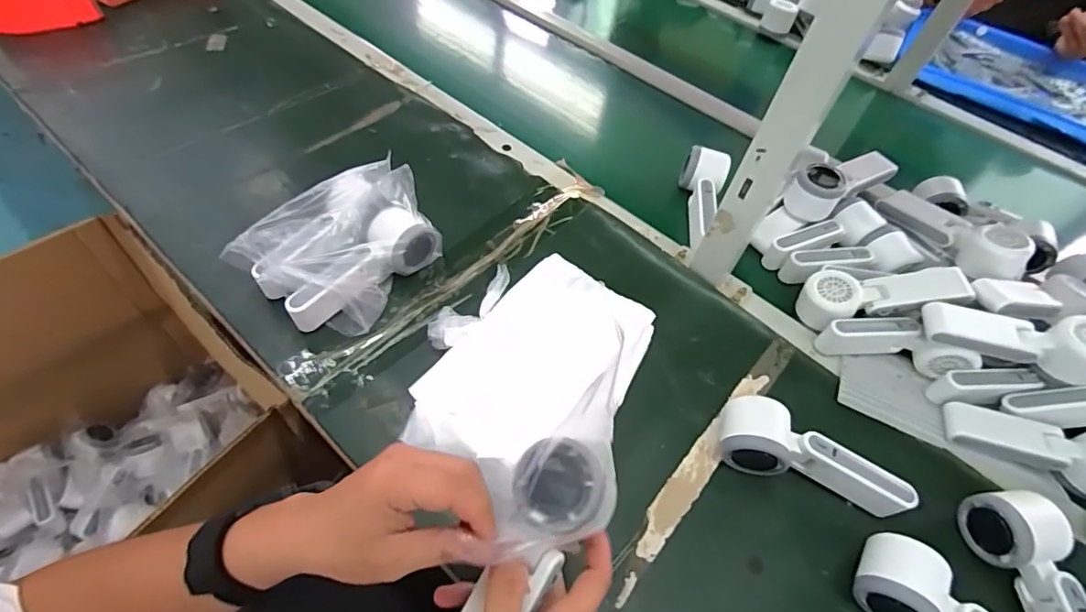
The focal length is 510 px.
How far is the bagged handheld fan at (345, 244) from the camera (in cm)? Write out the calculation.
Endpoints: (407, 164), (274, 300)
Real size ~ 19.8 cm
Size in the image = sqrt((407 - 274)**2 + (300 - 164)**2) = 190 px
Depth = focal length * real size / size in the image = 510 * 19.8 / 190 = 53.1 cm
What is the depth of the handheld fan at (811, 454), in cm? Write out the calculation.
Endpoints: (719, 430), (918, 497)
Real size ~ 19.1 cm
Size in the image = sqrt((918 - 719)**2 + (497 - 430)**2) = 210 px
Depth = focal length * real size / size in the image = 510 * 19.1 / 210 = 46.4 cm
